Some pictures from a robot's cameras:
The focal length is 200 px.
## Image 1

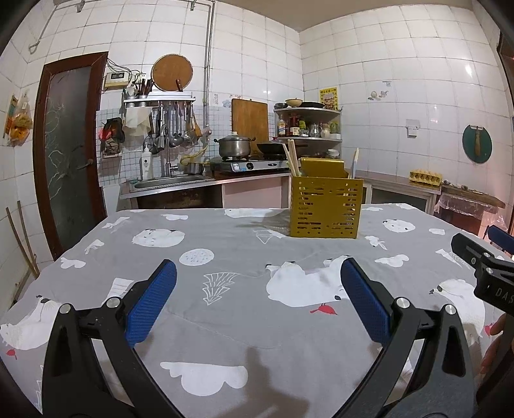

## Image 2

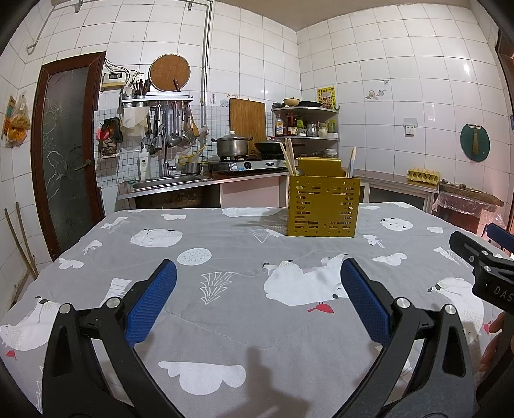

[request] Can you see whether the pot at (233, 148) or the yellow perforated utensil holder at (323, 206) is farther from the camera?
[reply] The pot
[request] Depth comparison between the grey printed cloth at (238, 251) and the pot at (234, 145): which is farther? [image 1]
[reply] The pot
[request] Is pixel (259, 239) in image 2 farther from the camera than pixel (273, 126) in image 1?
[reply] No
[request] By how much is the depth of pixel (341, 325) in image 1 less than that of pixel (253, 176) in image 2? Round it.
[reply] 116 centimeters
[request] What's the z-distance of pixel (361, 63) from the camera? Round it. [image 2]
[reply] 150 centimeters
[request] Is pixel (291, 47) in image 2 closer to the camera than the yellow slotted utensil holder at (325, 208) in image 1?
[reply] No
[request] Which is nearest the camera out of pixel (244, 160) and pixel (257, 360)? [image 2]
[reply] Pixel (257, 360)
